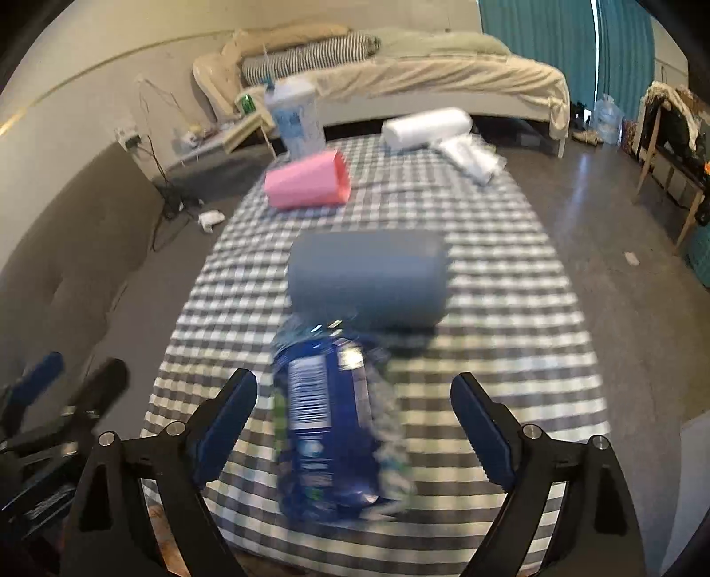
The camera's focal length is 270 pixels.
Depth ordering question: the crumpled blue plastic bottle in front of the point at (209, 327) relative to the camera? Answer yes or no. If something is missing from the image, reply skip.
Yes.
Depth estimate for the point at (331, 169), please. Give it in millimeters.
Roughly 277 mm.
